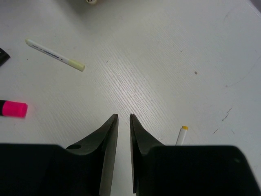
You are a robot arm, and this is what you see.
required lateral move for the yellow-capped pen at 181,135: right
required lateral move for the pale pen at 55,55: left
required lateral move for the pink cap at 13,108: left
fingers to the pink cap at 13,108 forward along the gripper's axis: 80 mm
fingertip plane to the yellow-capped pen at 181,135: 65 mm
